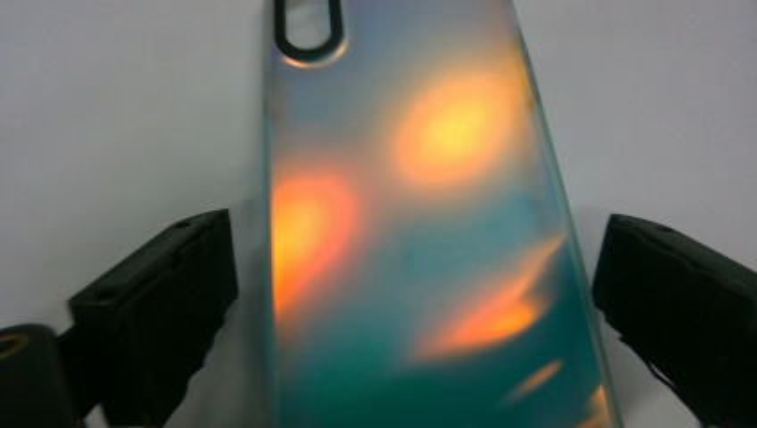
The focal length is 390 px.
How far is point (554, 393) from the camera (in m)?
0.078
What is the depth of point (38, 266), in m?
0.100
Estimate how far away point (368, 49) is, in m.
0.119
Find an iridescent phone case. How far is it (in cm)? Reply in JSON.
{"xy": [434, 334], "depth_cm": 8.2}
